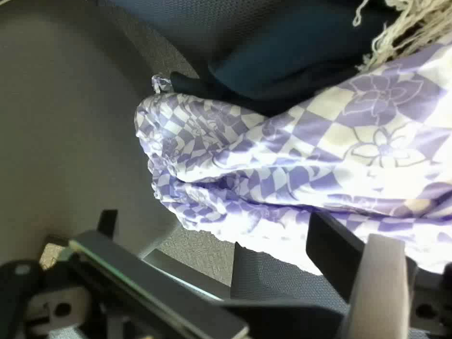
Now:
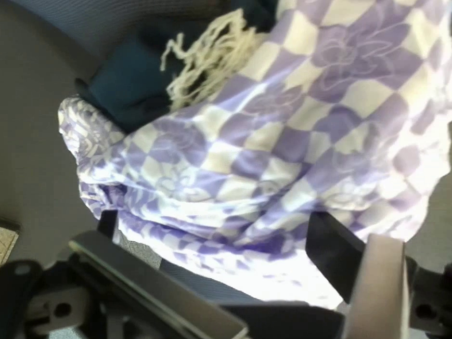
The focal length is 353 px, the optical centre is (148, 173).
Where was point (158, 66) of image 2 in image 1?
[349, 21]
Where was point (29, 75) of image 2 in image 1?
[85, 86]
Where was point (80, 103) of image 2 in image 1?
[180, 96]
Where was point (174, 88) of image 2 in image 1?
[384, 39]
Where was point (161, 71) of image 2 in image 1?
[355, 25]
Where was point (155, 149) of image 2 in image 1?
[348, 113]
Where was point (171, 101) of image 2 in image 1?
[363, 59]
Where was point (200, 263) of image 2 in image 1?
hidden
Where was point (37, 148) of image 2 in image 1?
[92, 161]
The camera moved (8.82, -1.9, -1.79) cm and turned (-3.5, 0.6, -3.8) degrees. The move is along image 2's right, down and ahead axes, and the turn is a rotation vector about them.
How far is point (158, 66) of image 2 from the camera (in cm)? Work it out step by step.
Same point in image 1: (349, 21)
Lens distortion: small
With the camera's turn undone = (349, 21) rotated by (3.5, -0.6, 3.8) degrees = (360, 10)
Parallax in x = 360 − 158 = 202 px
Pixels from centre = 360 − 148 = 212 px
Depth = (focal length × move right − pixels from centre × move ahead) / parallax = (353 × 8.82 − 212 × (-1.79)) / 202 = (3113.46 − (-379.48)) / 202 = 3492.94 / 202 = 17.3 cm
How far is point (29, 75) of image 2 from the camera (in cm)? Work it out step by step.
Same point in image 1: (85, 86)
Lens distortion: small
With the camera's turn undone = (85, 86) rotated by (3.5, -0.6, 3.8) degrees = (87, 58)
Parallax in x = 87 − 29 = 58 px
Pixels from centre = 87 − 148 = -61 px
Depth = (focal length × move right − pixels from centre × move ahead) / parallax = (353 × 8.82 − (-61) × (-1.79)) / 58 = (3113.46 − 109.19) / 58 = 3004.27 / 58 = 51.8 cm
